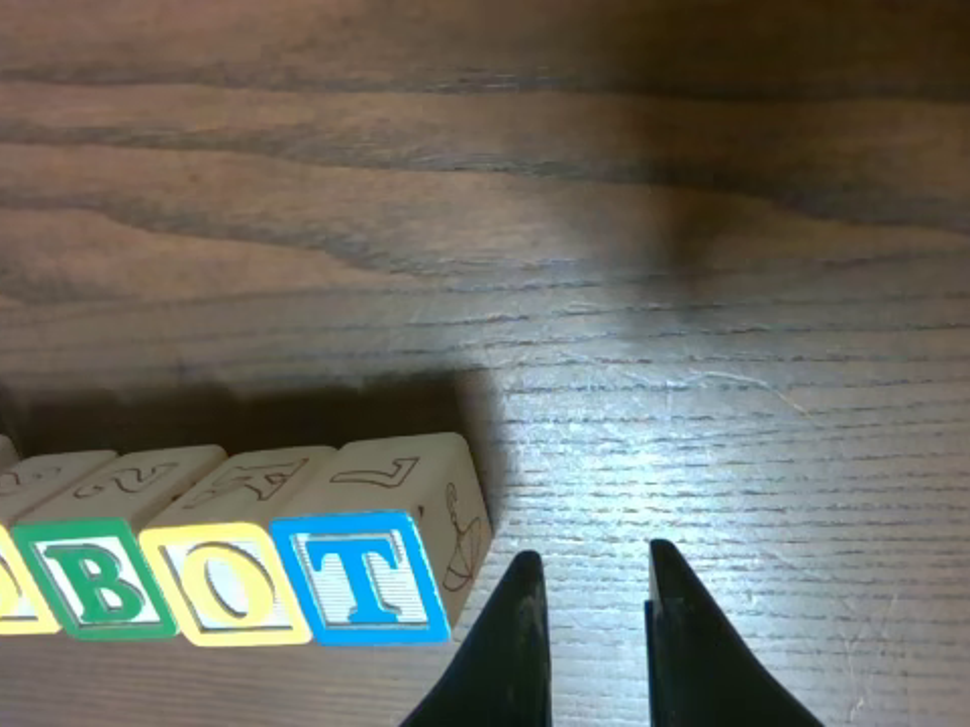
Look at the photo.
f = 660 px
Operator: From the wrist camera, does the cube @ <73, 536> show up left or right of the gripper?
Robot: left
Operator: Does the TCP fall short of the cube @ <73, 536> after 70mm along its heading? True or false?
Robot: False
